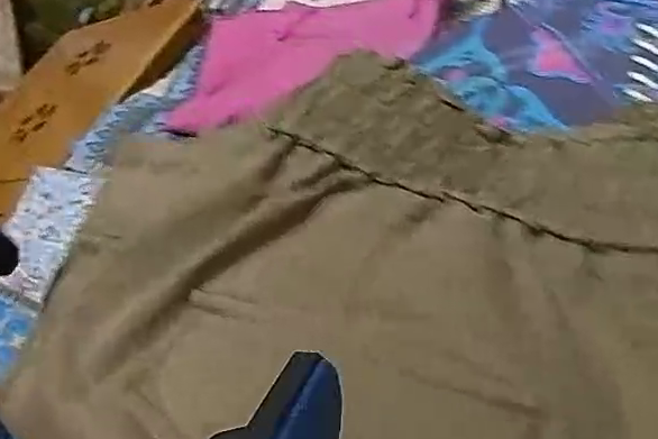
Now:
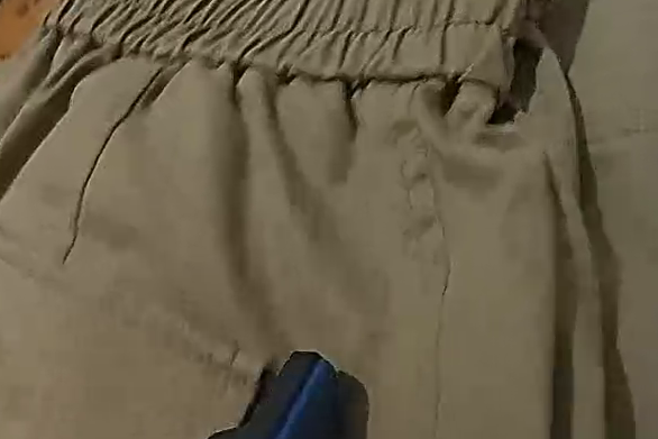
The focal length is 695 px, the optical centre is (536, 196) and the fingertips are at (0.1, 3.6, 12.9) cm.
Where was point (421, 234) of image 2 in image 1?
[652, 357]
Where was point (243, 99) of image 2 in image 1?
[505, 241]
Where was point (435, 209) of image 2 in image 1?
out of view
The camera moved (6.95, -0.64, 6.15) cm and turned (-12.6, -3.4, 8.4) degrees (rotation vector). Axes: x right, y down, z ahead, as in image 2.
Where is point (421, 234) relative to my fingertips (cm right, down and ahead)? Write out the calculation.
In image 1: (652, 357)
Lens distortion: small
Without the rotation = (652, 357) rotated by (12.6, 3.4, -8.4) degrees = (703, 182)
Disparity in x = 703 - 421 = 282 px
Pixels from centre = 703 - 536 = 167 px
Depth = (focal length * move right - pixels from centre * move ahead) / disparity = (695 * 6.95 - 167 * 6.15) / 282 = (4830.25 - 1027.05) / 282 = 3803.2 / 282 = 13.5 cm
Right of the camera = (x - centre x) * depth / focal length = (421 - 536) * 13.5 / 695 = -2.2 cm
Down from the camera = (y - centre y) * depth / focal length = (234 - 196) * 13.5 / 695 = 0.7 cm
Offset = (right, down, depth) - fingertips = (-2.2, 0.7, 13.5) - (0.1, 3.6, 12.9) = (-2.3, -2.9, 0.6) cm
Is that point where the fingertips would close? no
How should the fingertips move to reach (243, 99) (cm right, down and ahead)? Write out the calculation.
In image 1: (505, 241)
Lens distortion: large, but it mostly cancels out here
Without the rotation = (505, 241) rotated by (12.6, 3.4, -8.4) degrees = (542, 89)
Disparity in x = 542 - 243 = 299 px
Pixels from centre = 542 - 536 = 6 px
Depth = (focal length * move right - pixels from centre * move ahead) / disparity = (695 * 6.95 - 6 * 6.15) / 299 = (4830.25 - 36.9) / 299 = 4793.35 / 299 = 16.0 cm
Right of the camera: about -7.3 cm
Down from the camera: about -2.4 cm
Offset = (right, down, depth) - fingertips = (-7.3, -2.4, 16.0) - (0.1, 3.6, 12.9) = (-7.4, -6.0, 3.1) cm
Is that point where the fingertips would close? no
